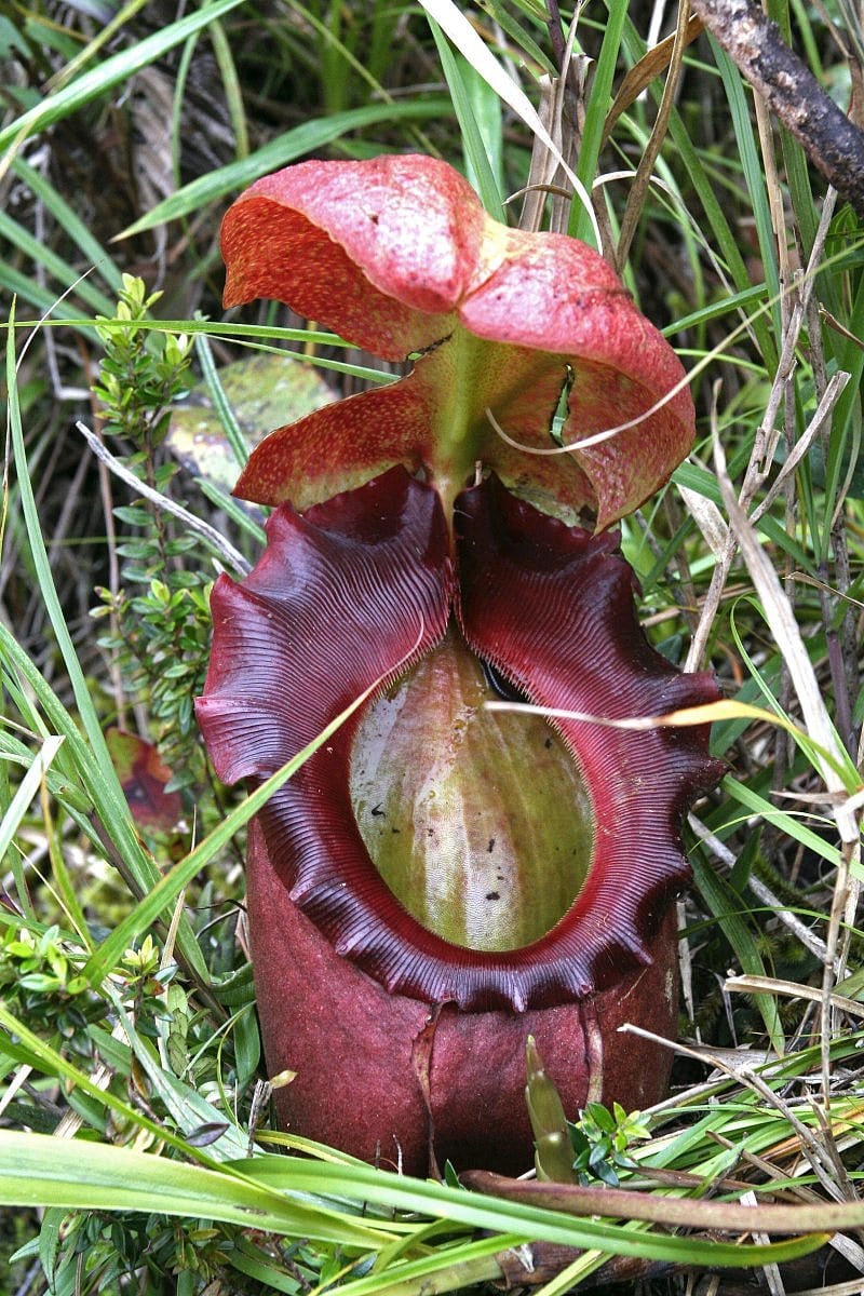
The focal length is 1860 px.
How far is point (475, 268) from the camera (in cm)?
51.5
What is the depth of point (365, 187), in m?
0.52
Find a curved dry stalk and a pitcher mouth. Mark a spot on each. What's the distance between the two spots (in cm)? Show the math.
Curved dry stalk: at (166, 503), depth ~ 65.6 cm
Pitcher mouth: at (393, 626), depth ~ 60.0 cm
Difference in the image plane ~ 9.2 cm
Depth difference = 65.6 - 60.0 = 5.6 cm
Total distance = sqrt(difference in the image plane**2 + depth difference**2) = sqrt(9.2**2 + 5.6**2) = 10.8 cm
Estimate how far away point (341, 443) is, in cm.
61.7
